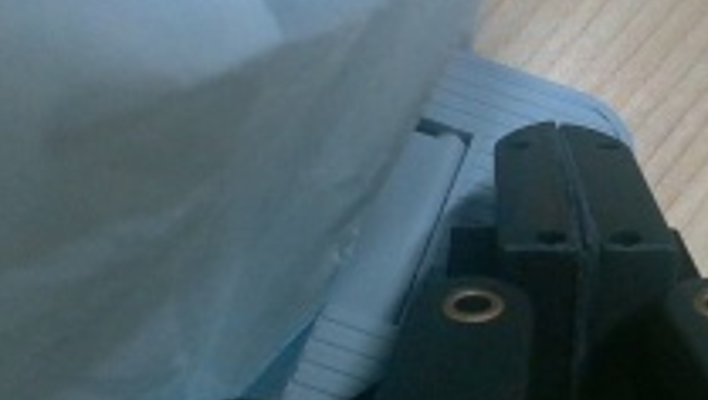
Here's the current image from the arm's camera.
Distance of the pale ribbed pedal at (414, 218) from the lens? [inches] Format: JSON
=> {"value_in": 4.2}
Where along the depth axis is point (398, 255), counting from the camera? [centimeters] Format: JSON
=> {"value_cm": 10.2}
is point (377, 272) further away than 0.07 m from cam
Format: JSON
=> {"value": true}
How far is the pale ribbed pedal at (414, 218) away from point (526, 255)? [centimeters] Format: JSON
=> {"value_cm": 3.2}
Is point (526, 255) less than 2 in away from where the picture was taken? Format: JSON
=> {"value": false}
